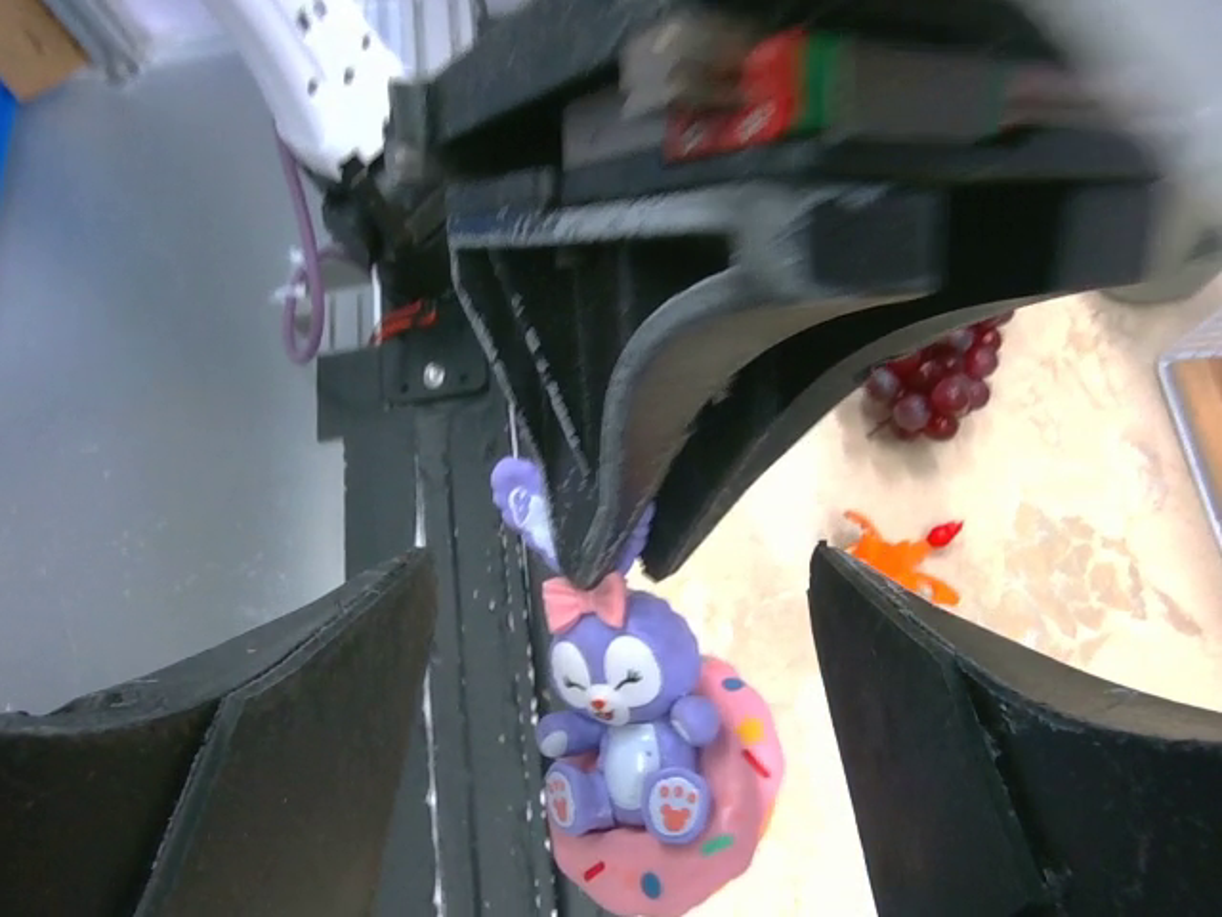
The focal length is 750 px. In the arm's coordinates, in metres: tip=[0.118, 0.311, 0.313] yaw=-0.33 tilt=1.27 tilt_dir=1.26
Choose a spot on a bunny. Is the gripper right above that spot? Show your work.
Bunny: at (613, 719)
Where the gripper would land: (619, 560)
Offset right in the image: about -0.003 m
Offset up in the image: about -0.028 m
Image right, in the arm's axes = (cos(yaw), sin(yaw)) = (cos(-0.33), sin(-0.33)) = (0.946, -0.324)
Image up, in the arm's axes = (-sin(yaw), cos(yaw)) = (0.324, 0.946)
Move = offset right * image right + offset up * image up = -0.003 * (0.946, -0.324) + (-0.028) * (0.324, 0.946) = (-0.012, -0.026) m
New position = tip + move = (0.118, 0.311) + (-0.012, -0.026) = (0.106, 0.285) m
Distance to move = sqrt((-0.012)^2 + (-0.026)^2) = 0.029 m
Lined up (within 0.02 m)? 0.029 >= 0.02, so no
